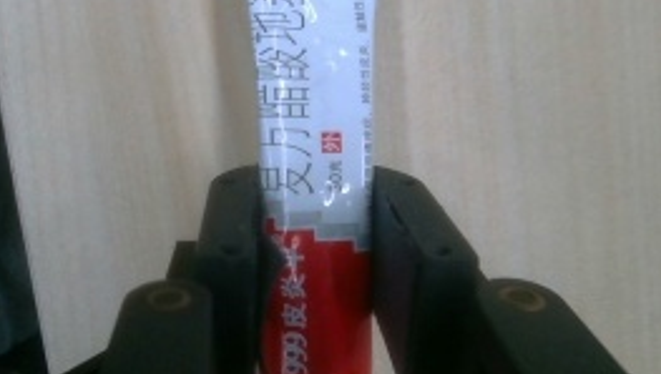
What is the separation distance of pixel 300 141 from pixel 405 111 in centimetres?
4.6

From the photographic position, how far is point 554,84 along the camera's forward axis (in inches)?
5.19

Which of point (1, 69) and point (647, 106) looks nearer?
point (1, 69)

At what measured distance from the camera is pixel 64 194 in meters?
0.117

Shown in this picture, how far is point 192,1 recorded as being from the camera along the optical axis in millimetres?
115

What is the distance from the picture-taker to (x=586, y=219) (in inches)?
5.48

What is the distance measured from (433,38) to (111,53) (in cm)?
7.2

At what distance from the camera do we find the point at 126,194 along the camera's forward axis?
12.0 centimetres

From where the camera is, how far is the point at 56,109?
114 mm

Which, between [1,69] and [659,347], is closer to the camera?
[1,69]

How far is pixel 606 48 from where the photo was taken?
0.132 meters

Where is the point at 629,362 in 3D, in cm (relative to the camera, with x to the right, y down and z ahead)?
(7.4, 4.4, 14.8)

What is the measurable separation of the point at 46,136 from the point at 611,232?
5.31 inches

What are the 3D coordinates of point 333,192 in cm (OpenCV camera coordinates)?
(0.0, 0.1, 9.0)

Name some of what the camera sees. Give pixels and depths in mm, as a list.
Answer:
- tube (320, 86): 87 mm

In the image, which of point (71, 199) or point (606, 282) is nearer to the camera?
point (71, 199)

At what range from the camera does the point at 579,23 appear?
0.428ft

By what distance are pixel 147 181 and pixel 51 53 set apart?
0.035 m
